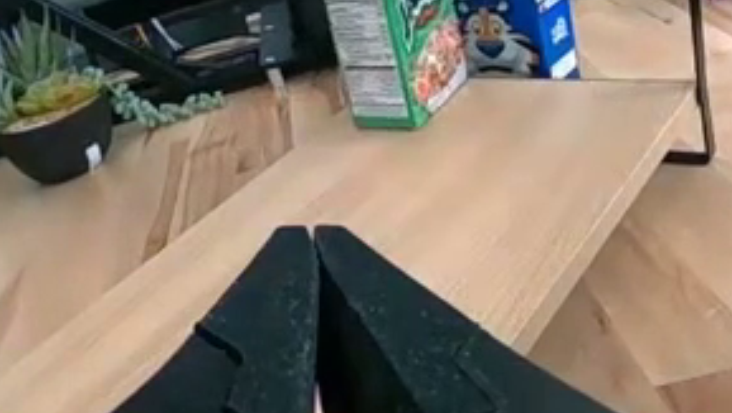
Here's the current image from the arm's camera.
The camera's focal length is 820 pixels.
Prompt: Looking at this photo, what's the depth of point (360, 292)? (in cm)
Response: Maybe 8.6 centimeters.

Prompt: Looking at this photo, what's the depth of point (548, 16)? (in cm)
Response: Maybe 54.0 centimeters.

Prompt: Looking at this photo, what's the depth of point (398, 257)? (in cm)
Response: Maybe 37.2 centimeters.

Prompt: Looking at this photo, what's the depth of point (246, 350)? (in cm)
Response: Maybe 7.1 centimeters.

Prompt: Looking at this photo, what's the depth of point (160, 21)? (in cm)
Response: Maybe 107.9 centimeters.

Prompt: Looking at this photo, what's the depth of point (687, 67)? (in cm)
Response: Maybe 57.4 centimeters.

Prompt: Estimate how far from the lens point (553, 361) is. (in cm)
Response: Looks like 36.4 centimeters.

